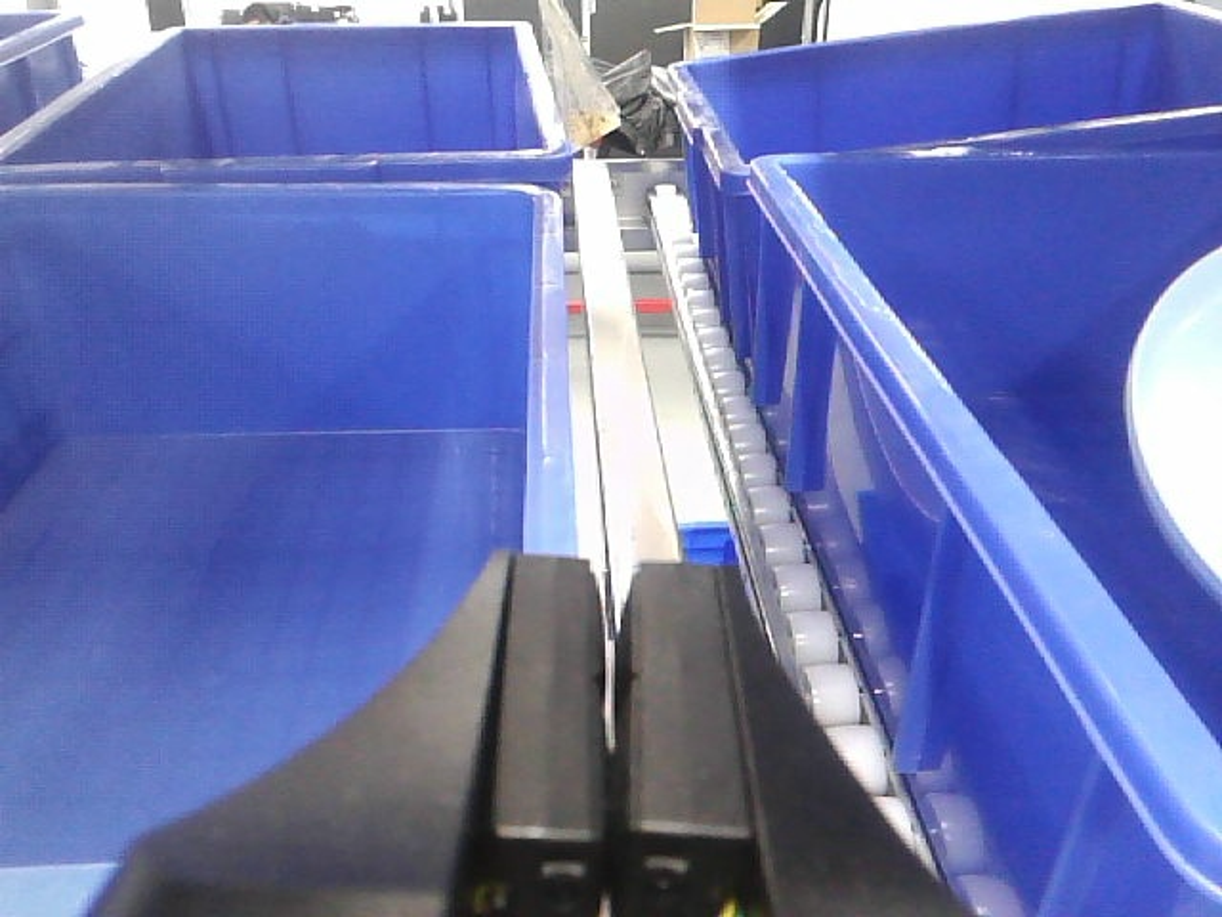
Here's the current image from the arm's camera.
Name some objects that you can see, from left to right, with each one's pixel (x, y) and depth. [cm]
blue plastic bin: [258, 446], 58.7 cm
blue plastic bin: [449, 102], 98.7 cm
clear plastic bag: [589, 111], 75.2 cm
blue plastic bin: [951, 83], 89.4 cm
blue plastic bin: [1045, 669], 26.6 cm
white round plate: [1175, 369], 33.6 cm

